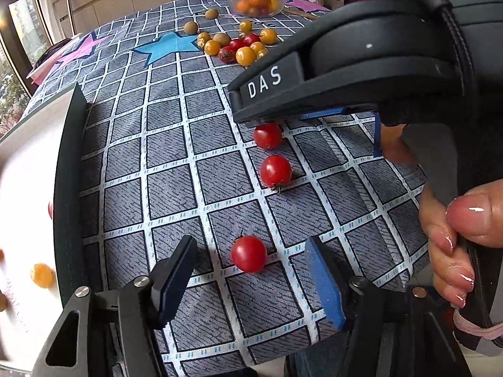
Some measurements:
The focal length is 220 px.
<question>Would a ruler show the small red cherry tomato as wider than 0.35 inches?</question>
<answer>yes</answer>
<question>Distance of the grey-blue checked tablecloth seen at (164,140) relative to the small red cherry tomato seen at (248,254)?</question>
<answer>4.6 inches</answer>
<question>Do you think the small red cherry tomato or the grey-blue checked tablecloth is closer to the camera?</question>
<answer>the small red cherry tomato</answer>
